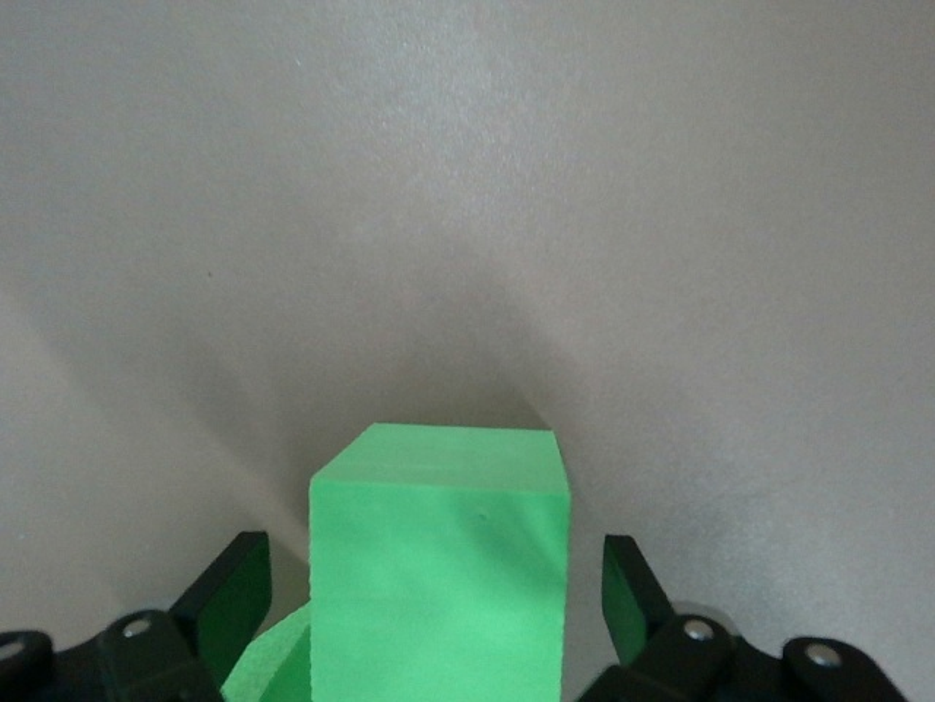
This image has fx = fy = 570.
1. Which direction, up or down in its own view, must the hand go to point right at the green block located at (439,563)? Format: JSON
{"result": "up"}
